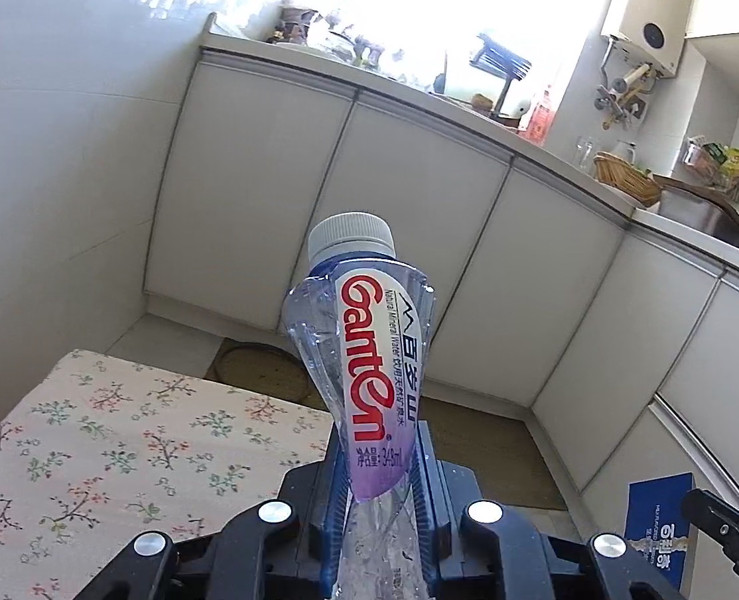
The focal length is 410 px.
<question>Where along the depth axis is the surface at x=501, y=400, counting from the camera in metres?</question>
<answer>1.169 meters.</answer>
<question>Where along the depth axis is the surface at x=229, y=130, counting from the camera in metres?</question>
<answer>0.857 meters.</answer>
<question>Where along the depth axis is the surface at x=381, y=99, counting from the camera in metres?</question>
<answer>0.846 meters.</answer>
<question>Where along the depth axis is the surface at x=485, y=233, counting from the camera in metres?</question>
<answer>0.972 meters.</answer>
